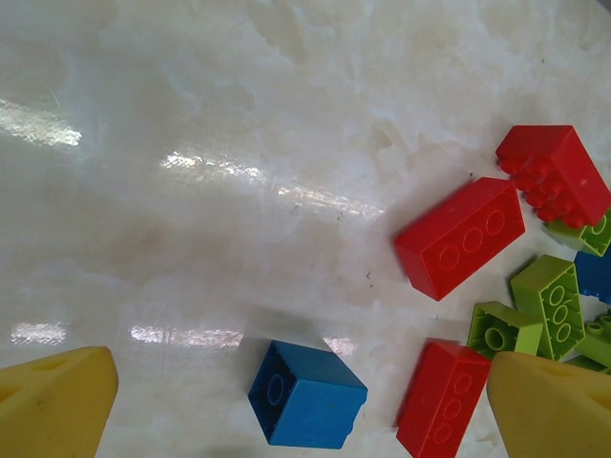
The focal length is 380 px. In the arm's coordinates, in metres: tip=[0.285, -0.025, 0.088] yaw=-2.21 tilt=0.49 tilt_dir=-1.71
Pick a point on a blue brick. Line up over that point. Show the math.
Blue brick: at (307, 396)
Where the gripper would land: (227, 274)
Offset right in the picture ≈ 0.025 m
Offset up in the picture ≈ -0.047 m
Picture right, in the arm's axes = (cos(yaw), sin(yaw)) = (cos(-2.21), sin(-2.21)) = (-0.597, -0.803)
Picture up, in the arm's axes = (-sin(yaw), cos(yaw)) = (0.803, -0.597)
Move = offset right × picture right + offset up × picture up = 0.025 × (-0.597, -0.803) + (-0.047) × (0.803, -0.597) = (-0.053, 0.008) m
New position = tip + move = (0.285, -0.025) + (-0.053, 0.008) = (0.232, -0.017) m
Distance to move = √((-0.053)² + 0.008²) = 0.054 m
Already lined up (within 0.02 m)? 0.054 ≥ 0.02, so no
